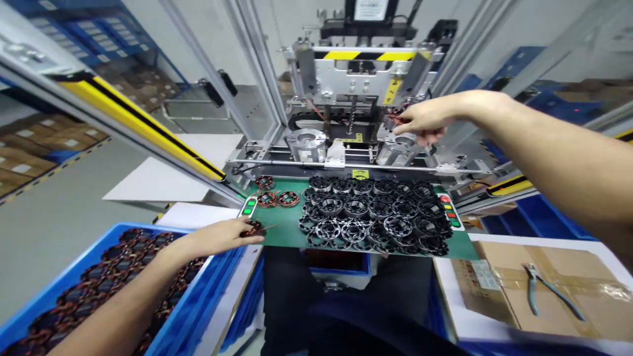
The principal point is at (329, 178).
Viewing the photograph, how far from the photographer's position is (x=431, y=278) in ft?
1.989

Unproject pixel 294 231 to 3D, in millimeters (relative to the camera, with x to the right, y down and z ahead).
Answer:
(-104, 209, 468)

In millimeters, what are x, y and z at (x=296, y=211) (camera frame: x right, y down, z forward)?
(-106, 138, 503)

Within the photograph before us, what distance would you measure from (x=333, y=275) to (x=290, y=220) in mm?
900

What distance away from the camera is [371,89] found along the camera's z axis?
51.8 cm

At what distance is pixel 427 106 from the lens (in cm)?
25.5

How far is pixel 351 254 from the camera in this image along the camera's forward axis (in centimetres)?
115.8

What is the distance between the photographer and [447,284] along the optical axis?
559 millimetres

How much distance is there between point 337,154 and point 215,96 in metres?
0.517

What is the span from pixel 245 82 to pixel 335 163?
102.8 cm

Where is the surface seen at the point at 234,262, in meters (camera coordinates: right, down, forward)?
(-0.328, 0.383, 0.545)

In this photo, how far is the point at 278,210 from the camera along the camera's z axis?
19.96 inches

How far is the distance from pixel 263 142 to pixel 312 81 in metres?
0.347

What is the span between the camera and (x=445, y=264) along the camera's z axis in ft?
1.994

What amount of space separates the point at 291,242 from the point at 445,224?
42.6 cm

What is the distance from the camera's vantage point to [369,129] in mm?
909

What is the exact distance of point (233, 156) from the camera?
478 mm
